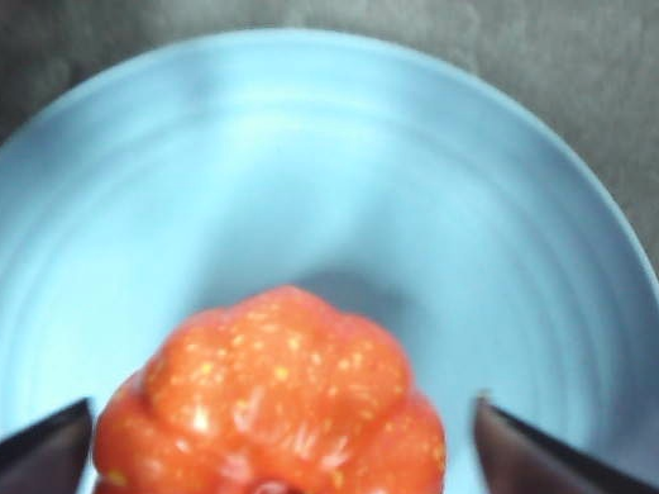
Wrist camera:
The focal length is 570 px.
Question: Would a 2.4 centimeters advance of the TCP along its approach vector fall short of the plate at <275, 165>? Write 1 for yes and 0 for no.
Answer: 1

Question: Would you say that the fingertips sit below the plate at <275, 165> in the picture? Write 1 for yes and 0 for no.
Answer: 1

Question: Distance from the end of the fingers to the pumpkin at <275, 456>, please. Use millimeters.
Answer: 22 millimeters

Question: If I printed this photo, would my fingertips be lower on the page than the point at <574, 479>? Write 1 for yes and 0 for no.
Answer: 0

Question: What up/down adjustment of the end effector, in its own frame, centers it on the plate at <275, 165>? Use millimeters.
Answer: 49 millimeters up

